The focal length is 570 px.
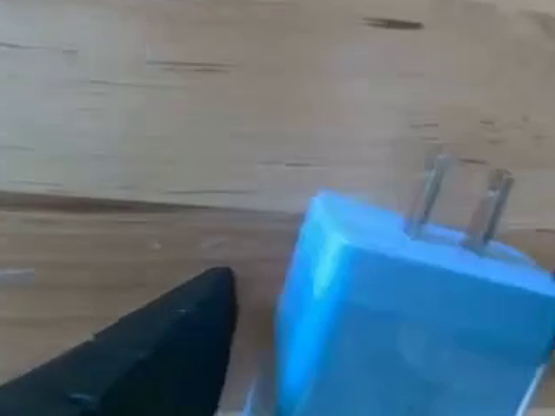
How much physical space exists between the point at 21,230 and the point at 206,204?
0.03 meters

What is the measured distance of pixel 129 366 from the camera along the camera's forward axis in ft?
0.23

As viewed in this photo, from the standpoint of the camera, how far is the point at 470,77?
110 mm

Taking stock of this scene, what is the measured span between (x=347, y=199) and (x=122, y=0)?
0.06 metres

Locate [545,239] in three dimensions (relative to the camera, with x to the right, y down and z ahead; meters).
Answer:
(0.061, 0.007, 0.121)

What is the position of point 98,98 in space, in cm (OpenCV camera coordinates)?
(-3.2, -2.0, 10.5)

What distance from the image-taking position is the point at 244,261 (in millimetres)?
116

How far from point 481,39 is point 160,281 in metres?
0.08

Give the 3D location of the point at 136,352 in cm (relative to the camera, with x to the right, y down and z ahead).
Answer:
(-1.7, 1.8, 7.4)

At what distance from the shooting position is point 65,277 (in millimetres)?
114

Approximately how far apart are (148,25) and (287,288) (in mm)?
55

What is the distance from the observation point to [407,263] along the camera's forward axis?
0.288 feet

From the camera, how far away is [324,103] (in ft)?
0.36

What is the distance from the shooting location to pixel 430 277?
88 mm

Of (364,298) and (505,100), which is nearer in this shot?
(364,298)

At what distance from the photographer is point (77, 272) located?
0.374ft

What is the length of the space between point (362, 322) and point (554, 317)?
33 mm

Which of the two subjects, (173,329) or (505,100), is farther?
(505,100)

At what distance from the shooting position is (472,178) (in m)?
0.12
